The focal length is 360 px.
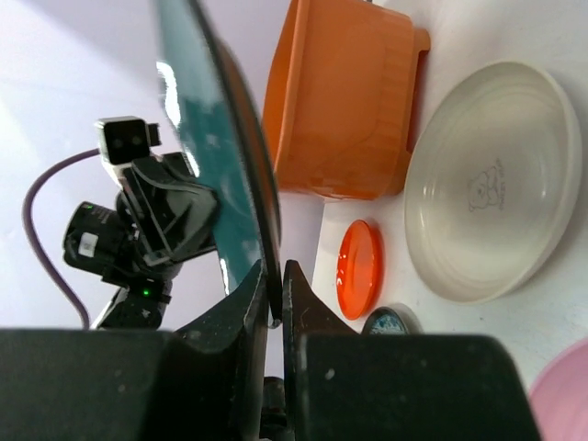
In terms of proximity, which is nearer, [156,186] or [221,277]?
[156,186]

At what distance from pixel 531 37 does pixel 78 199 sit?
0.81m

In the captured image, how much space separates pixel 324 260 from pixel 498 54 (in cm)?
52.4

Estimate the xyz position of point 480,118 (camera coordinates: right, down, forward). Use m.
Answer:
(0.166, -0.096, 0.319)

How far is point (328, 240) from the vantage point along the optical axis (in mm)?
763

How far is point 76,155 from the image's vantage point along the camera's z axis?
0.71 m

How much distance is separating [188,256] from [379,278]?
279 millimetres

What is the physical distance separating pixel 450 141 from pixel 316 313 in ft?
1.06

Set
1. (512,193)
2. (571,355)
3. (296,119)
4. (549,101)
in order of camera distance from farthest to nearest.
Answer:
(296,119) → (512,193) → (549,101) → (571,355)

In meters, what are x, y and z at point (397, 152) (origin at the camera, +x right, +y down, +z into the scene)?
(0.123, -0.088, 0.429)

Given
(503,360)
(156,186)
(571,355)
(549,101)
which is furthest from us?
(156,186)

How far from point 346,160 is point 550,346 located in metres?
0.26

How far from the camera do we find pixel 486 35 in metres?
0.34

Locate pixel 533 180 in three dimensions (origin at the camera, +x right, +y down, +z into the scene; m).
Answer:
(0.173, -0.033, 0.257)

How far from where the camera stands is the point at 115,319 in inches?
15.76

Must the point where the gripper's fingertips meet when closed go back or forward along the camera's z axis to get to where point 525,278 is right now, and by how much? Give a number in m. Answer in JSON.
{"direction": "forward", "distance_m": 0.092}

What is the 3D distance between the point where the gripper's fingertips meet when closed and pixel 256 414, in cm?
8.3

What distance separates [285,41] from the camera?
0.57 m

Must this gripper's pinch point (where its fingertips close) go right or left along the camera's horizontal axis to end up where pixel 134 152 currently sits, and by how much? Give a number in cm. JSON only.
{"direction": "left", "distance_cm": 15.3}

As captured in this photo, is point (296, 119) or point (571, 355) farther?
point (296, 119)

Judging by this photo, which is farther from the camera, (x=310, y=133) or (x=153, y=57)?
(x=153, y=57)

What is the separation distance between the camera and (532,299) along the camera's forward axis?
0.816ft

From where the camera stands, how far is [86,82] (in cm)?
74.4

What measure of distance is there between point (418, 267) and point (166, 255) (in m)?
0.24

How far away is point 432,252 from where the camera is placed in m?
0.37

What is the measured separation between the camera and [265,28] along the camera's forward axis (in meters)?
0.80

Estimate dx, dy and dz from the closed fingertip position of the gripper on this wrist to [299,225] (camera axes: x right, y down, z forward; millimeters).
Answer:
(18, -18, 711)
